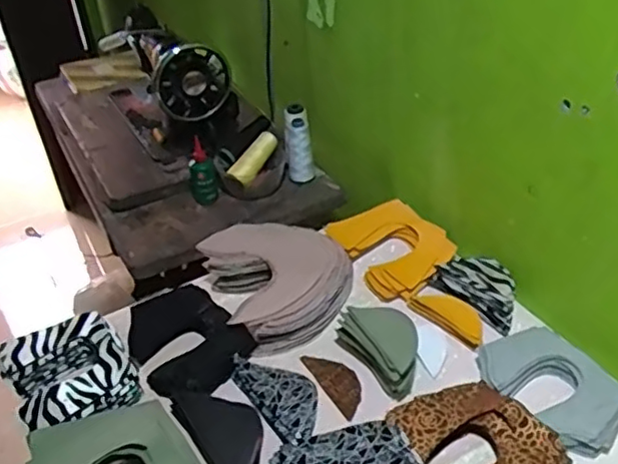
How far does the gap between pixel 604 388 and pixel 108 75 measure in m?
1.301

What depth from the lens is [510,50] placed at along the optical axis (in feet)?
2.337

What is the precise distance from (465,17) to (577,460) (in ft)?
1.675

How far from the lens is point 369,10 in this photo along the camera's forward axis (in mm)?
942

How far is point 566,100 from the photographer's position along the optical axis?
25.92 inches

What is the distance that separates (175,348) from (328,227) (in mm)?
289

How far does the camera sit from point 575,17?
0.619 m

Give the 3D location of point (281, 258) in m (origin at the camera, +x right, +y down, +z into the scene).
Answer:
(-0.038, 0.036, 0.876)

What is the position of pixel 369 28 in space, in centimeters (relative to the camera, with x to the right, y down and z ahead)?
(9.2, -31.0, 96.5)

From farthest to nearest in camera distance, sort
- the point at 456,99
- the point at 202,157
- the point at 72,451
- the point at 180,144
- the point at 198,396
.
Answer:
the point at 180,144 → the point at 202,157 → the point at 456,99 → the point at 198,396 → the point at 72,451

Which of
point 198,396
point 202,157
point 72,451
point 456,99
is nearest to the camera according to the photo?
point 72,451

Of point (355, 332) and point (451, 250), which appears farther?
point (451, 250)

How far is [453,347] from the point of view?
0.789 m

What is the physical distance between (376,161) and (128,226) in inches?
16.90

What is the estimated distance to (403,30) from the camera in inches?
34.27

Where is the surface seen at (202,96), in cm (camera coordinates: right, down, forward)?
(-18.6, -23.6, 110.2)

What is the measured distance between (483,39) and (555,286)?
30.7 cm

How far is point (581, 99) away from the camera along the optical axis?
2.116 feet

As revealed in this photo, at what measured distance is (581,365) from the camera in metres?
0.720

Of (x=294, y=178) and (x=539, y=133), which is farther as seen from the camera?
(x=294, y=178)

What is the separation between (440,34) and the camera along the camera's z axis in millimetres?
808

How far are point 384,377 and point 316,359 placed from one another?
0.094 metres

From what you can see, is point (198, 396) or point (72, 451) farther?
point (198, 396)
